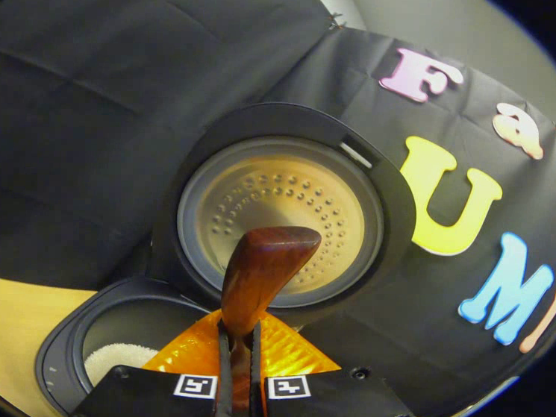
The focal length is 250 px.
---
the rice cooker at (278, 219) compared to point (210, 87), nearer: The rice cooker at (278, 219)
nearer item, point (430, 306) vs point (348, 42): Point (430, 306)
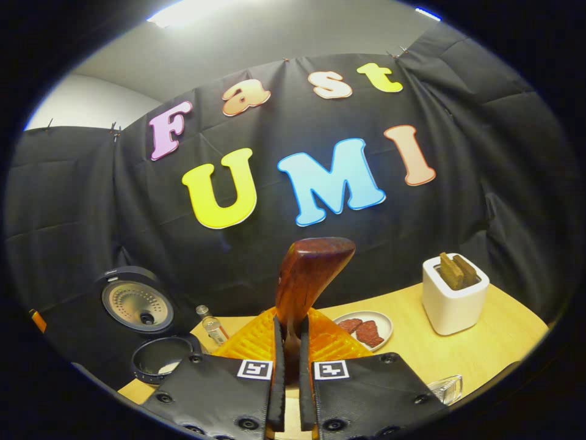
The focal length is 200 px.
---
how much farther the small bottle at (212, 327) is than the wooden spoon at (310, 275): 16.0 inches
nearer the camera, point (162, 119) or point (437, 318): Point (437, 318)
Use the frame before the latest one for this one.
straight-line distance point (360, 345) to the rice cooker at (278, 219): 25.4 inches
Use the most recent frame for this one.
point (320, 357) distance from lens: 2.8 inches
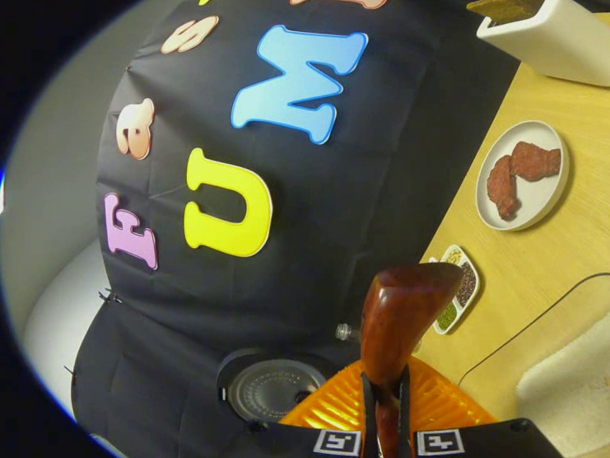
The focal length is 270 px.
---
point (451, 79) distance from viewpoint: 18.6 inches
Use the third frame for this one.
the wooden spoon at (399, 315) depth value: 3.1 inches
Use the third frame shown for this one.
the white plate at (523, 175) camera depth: 11.4 inches
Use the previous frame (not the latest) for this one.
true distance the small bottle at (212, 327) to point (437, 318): 25.6 inches
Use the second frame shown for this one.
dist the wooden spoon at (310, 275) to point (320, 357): 1.9 inches
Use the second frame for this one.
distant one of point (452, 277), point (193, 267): Point (193, 267)
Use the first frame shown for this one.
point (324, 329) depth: 25.4 inches
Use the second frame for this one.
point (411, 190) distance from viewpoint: 27.7 inches
